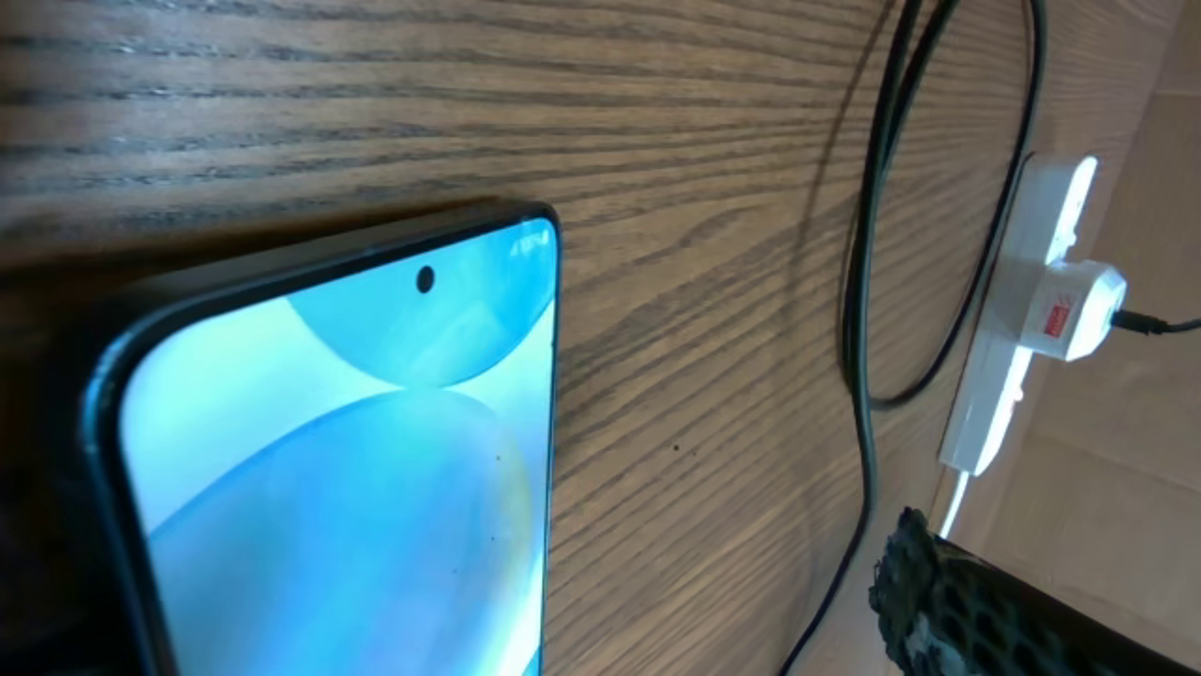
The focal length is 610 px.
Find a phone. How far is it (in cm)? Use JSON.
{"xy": [306, 385], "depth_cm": 7.4}
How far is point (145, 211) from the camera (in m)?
0.071
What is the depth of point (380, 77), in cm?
8.5
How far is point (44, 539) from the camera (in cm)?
7.3
